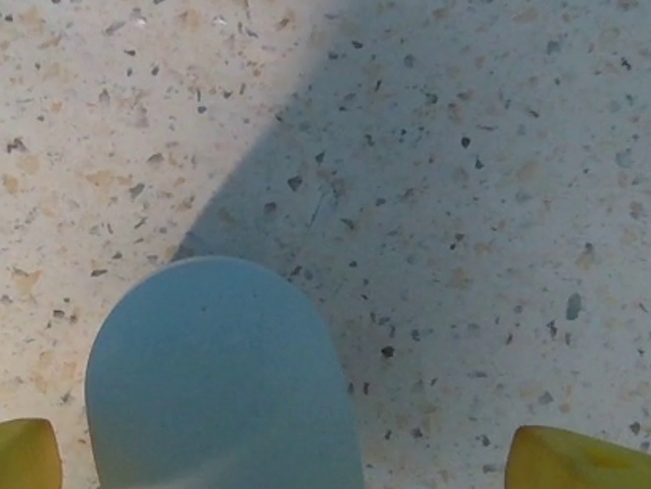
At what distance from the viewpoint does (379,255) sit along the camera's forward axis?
0.126 m

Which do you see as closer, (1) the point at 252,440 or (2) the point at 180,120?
(1) the point at 252,440

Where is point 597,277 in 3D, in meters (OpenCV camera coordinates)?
(0.057, 0.007, 0.136)

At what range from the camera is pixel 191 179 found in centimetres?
11.8

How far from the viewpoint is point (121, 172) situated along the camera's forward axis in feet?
0.376

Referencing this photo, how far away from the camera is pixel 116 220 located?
0.376 ft

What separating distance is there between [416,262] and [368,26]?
0.159 feet

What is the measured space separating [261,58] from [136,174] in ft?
0.110

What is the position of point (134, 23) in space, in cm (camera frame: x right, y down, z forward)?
(-3.7, -4.3, 11.5)

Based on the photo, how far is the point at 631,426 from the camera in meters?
0.137

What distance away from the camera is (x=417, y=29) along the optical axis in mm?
128

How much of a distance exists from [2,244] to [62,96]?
0.030m

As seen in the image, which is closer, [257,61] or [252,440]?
[252,440]

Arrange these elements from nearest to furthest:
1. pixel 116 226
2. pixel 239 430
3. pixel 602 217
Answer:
1. pixel 239 430
2. pixel 116 226
3. pixel 602 217

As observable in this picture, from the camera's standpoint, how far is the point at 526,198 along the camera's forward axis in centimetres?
13.3

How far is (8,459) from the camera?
8.1 cm

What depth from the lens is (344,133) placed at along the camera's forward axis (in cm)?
12.4

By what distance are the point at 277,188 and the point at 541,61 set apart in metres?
0.063

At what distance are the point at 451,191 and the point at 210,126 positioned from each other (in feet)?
0.165

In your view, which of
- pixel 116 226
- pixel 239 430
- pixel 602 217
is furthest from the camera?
pixel 602 217

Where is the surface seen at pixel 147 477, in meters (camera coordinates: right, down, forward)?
(-0.026, 0.034, 0.091)

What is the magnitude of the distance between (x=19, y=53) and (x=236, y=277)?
0.062m

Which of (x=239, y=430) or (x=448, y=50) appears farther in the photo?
(x=448, y=50)
